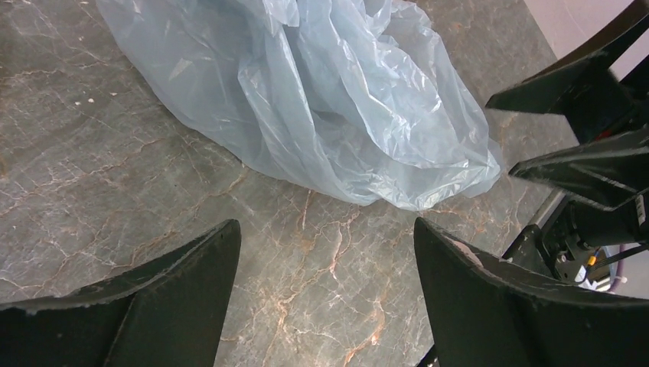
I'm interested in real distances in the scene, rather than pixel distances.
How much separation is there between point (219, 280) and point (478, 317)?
0.284ft

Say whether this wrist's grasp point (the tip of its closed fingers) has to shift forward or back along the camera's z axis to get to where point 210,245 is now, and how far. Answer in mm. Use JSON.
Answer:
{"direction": "back", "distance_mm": 38}

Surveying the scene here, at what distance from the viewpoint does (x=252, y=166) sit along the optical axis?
0.236 meters

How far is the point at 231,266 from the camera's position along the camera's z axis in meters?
0.135

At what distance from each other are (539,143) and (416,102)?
390mm

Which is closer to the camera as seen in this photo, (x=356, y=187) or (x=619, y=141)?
(x=356, y=187)

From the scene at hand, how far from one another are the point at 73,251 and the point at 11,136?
0.241 ft

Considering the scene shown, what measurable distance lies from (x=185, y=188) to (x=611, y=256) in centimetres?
54.7

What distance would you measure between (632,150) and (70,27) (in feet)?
1.224

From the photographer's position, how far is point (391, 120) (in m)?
0.172

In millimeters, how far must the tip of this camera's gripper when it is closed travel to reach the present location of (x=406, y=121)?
76

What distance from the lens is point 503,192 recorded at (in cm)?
40.0

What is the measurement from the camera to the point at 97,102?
21.0 cm

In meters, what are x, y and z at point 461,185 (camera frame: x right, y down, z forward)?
(0.092, 0.001, 0.231)

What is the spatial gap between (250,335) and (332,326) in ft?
0.203

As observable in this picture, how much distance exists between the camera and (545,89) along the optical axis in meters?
0.279

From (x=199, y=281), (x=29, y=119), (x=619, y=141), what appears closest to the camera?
(x=199, y=281)

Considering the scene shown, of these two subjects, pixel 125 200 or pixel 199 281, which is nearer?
pixel 199 281

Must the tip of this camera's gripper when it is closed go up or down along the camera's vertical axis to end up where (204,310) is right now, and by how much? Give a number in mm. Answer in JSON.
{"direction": "down", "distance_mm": 22}

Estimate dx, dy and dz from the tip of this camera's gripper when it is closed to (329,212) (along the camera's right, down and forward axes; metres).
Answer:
(0.002, 0.004, 0.123)

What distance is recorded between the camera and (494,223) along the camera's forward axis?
373 mm

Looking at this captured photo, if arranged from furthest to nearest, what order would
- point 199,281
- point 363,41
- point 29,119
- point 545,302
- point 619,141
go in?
1. point 619,141
2. point 29,119
3. point 363,41
4. point 199,281
5. point 545,302

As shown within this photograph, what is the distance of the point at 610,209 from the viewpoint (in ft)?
0.806

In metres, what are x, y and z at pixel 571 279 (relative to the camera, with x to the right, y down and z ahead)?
(0.298, 0.117, 0.404)

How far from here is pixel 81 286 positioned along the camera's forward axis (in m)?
0.181

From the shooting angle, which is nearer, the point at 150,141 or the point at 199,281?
the point at 199,281

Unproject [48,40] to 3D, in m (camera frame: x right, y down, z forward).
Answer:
(-0.177, -0.091, 0.206)
